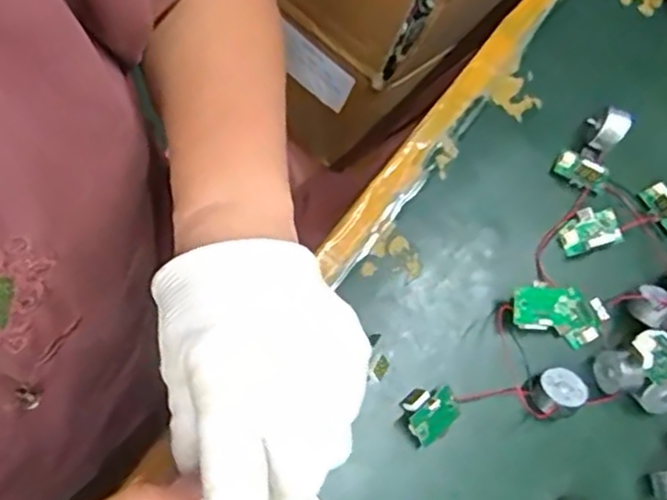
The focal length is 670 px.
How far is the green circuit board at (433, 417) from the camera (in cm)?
34.6
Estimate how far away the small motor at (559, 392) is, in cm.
35.0
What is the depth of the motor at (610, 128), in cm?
38.0
